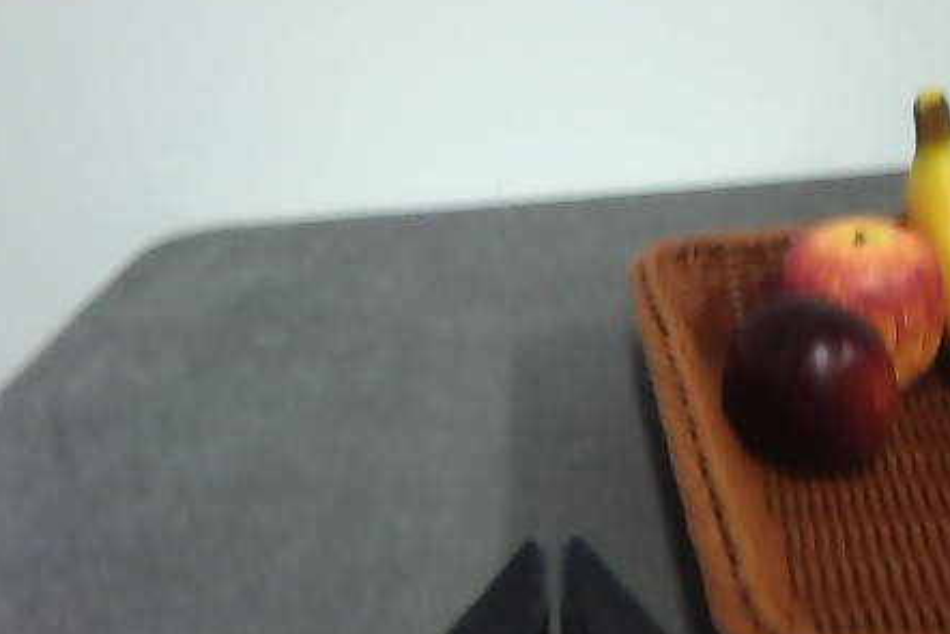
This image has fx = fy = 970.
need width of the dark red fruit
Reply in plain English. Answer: To grasp the dark red fruit, the gripper must open about 0.06 meters.
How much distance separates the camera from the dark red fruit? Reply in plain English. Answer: The dark red fruit sits 0.34 meters from the camera.
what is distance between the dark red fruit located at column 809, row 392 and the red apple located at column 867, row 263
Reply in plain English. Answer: The direct distance between the dark red fruit located at column 809, row 392 and the red apple located at column 867, row 263 works out to 0.07 meters.
